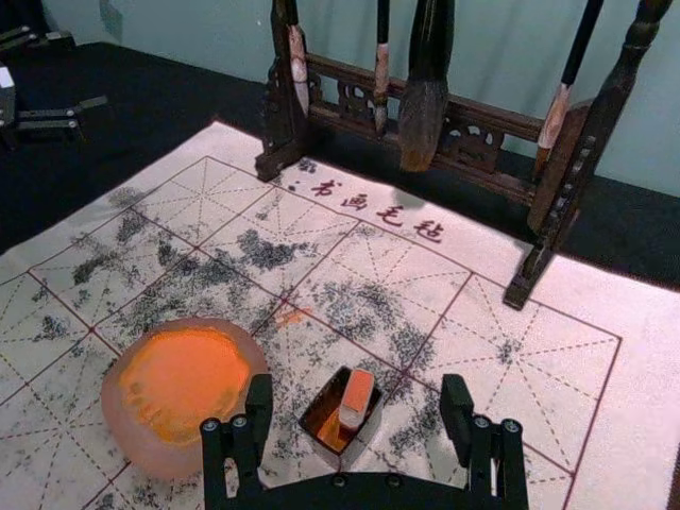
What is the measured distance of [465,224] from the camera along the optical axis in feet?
1.109

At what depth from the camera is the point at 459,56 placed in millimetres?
383

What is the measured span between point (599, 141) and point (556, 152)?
24mm

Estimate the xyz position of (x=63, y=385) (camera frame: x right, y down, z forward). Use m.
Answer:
(-0.178, 0.084, 0.269)

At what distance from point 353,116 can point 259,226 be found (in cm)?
12.1

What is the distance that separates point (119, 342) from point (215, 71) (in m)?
0.441

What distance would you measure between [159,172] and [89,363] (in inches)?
8.51

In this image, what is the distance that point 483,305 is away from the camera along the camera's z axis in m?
0.286

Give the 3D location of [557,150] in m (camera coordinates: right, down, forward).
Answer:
(0.129, -0.062, 0.245)

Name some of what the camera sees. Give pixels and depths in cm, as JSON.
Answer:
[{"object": "square holder", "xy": [363, 437], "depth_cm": 21.0}]

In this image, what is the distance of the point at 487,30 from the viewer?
355mm

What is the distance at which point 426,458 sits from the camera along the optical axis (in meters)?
0.223

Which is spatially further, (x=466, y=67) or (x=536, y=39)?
(x=466, y=67)

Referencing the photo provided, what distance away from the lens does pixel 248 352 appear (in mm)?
259

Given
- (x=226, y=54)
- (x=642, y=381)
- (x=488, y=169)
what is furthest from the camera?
(x=226, y=54)

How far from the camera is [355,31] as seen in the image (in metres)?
0.430

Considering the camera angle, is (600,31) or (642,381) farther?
(600,31)

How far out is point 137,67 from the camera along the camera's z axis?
0.617m
